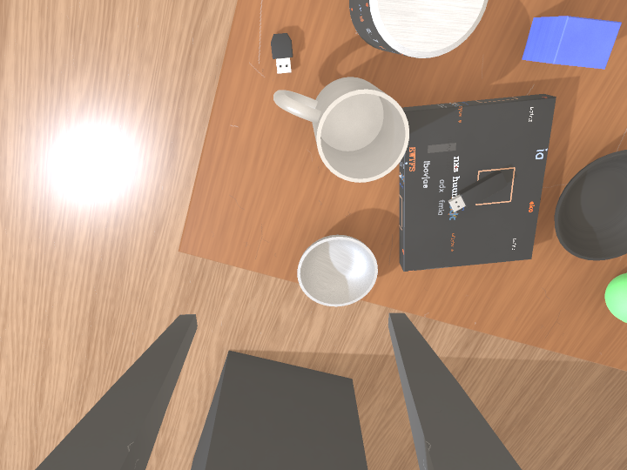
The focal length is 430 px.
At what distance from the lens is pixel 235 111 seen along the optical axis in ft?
1.27

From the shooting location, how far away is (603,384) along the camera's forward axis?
1.81 meters

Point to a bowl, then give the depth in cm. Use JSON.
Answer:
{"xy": [337, 271], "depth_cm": 46.1}

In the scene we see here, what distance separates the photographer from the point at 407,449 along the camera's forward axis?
193.6 centimetres

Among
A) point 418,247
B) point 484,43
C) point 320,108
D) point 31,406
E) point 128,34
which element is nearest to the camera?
point 320,108

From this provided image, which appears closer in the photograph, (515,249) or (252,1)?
(252,1)

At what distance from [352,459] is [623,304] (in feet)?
3.81

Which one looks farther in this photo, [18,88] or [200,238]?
[18,88]

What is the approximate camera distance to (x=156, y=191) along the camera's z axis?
136.2cm

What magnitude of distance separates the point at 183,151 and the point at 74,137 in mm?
318

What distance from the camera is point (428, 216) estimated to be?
418mm

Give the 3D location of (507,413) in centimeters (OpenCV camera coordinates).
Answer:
(84.1, 77.7, 186.6)

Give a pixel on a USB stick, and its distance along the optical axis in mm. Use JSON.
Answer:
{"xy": [479, 191], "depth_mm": 399}

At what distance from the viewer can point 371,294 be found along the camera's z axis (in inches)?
18.92

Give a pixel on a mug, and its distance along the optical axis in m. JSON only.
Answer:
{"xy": [353, 127], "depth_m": 0.395}

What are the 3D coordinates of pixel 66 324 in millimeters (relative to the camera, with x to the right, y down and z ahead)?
(-898, 325, 1564)

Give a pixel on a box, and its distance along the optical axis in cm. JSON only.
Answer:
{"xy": [459, 162], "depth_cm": 39.6}

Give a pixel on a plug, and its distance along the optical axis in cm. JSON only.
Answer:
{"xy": [282, 51], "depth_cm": 36.0}

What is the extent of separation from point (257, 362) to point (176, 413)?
0.46m

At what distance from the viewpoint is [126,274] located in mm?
1487

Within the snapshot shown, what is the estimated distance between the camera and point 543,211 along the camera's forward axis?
0.45 m

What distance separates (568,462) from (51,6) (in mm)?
2677

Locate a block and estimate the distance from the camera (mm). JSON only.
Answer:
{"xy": [571, 41], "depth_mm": 327}
